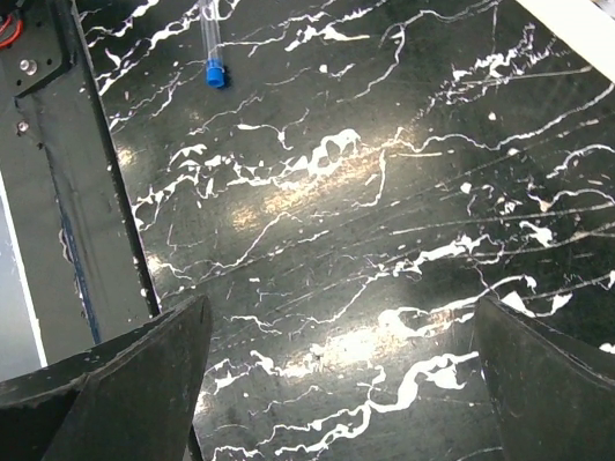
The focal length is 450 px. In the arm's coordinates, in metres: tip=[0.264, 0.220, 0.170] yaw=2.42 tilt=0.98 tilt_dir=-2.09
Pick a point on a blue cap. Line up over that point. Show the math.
Blue cap: pixel (215, 69)
Going straight down, the gripper lands at: (415, 295)
Gap right in the image: about -0.148 m
Gap up in the image: about 0.173 m
Image right, in the arm's axes = (cos(yaw), sin(yaw)) = (cos(2.42), sin(2.42)) = (-0.751, 0.661)
Image up, in the arm's axes = (-sin(yaw), cos(yaw)) = (-0.661, -0.751)
Move = gap right * image right + gap up * image up = -0.148 * (-0.751, 0.661) + 0.173 * (-0.661, -0.751) = (-0.003, -0.228) m
Target = tip + move = (0.264, 0.220) + (-0.003, -0.228) = (0.261, -0.008) m
Length of the move = sqrt((-0.003)^2 + (-0.228)^2) = 0.228 m
Lined up before moving (within 0.02 m)? 0.228 >= 0.02, so no
